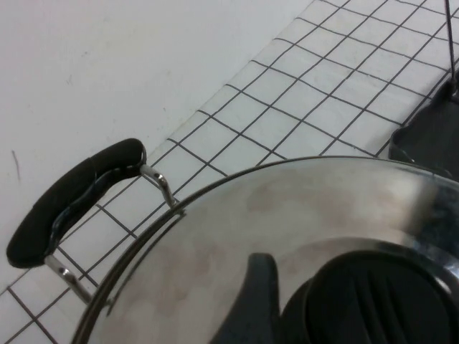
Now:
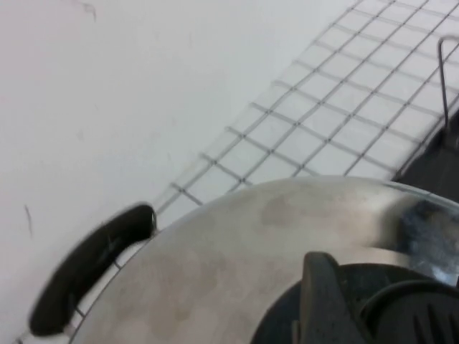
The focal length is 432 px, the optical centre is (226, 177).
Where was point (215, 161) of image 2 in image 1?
[212, 115]
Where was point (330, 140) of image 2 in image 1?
[331, 94]
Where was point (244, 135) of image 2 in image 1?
[243, 90]
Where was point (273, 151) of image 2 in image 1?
[272, 105]
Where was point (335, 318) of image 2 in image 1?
on the gripper
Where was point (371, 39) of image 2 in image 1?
out of view
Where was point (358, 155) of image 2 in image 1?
[360, 108]
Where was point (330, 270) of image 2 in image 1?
on the gripper
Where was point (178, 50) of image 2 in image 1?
out of view
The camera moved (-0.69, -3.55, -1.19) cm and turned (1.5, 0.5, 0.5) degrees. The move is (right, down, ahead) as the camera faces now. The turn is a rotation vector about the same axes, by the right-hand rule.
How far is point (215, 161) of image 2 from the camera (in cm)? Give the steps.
Match in image 1: (212, 115)
Lens distortion: small
With the camera's turn undone = (212, 115) rotated by (-1.5, -0.5, -0.5) degrees = (208, 127)
Disparity in y = 127 - 161 = -34 px
Pixels from centre = 127 - 177 = -50 px
Depth = (focal length * move down - pixels from centre * move ahead) / disparity = (432 * (-3.55) - (-50) * (-1.19)) / (-34) = (-1533.6 - 59.5) / (-34) = -1593.1 / (-34) = 46.9 cm
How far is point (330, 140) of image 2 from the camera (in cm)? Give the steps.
Match in image 1: (331, 94)
Lens distortion: small
With the camera's turn undone = (331, 94) rotated by (-1.5, -0.5, -0.5) degrees = (326, 105)
Disparity in y = 105 - 140 = -35 px
Pixels from centre = 105 - 177 = -72 px
Depth = (focal length * move down - pixels from centre * move ahead) / disparity = (432 * (-3.55) - (-72) * (-1.19)) / (-35) = (-1533.6 - 85.68) / (-35) = -1619.28 / (-35) = 46.3 cm
